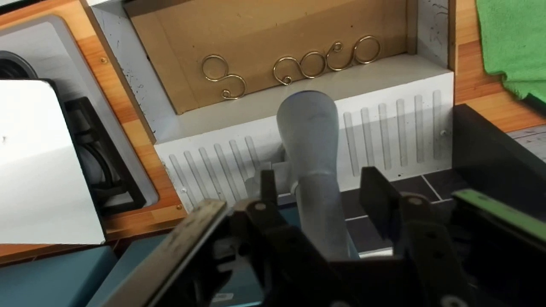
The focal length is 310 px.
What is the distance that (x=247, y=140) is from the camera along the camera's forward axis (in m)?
0.354

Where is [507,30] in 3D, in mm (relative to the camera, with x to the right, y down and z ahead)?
(216, -114, 289)

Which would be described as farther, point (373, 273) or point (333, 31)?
point (333, 31)

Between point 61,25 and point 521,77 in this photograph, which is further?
point 521,77

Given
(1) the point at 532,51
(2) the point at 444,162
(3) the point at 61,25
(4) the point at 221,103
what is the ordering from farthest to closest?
(4) the point at 221,103
(2) the point at 444,162
(1) the point at 532,51
(3) the point at 61,25

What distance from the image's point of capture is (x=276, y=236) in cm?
9.4

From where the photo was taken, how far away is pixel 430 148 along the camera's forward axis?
355 mm

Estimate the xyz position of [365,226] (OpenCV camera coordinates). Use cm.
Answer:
(9.8, 7.7, 33.2)

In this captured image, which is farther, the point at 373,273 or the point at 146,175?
the point at 146,175

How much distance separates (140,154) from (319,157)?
0.263 m

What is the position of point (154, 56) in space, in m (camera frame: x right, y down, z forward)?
(-0.147, -0.122, 0.390)

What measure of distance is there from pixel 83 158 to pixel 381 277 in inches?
13.04

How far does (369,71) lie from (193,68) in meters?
0.222

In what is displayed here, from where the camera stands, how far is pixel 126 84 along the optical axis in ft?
1.046

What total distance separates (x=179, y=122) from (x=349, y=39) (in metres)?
0.241

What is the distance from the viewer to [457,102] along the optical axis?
1.075 ft

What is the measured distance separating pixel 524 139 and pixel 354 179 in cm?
17.7

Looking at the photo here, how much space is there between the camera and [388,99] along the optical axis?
32.8 cm

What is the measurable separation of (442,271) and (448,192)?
300mm

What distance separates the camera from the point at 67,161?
30.2 centimetres

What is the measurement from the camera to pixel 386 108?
0.333 m

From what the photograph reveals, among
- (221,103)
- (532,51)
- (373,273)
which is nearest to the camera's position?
(373,273)

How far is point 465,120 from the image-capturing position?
312mm
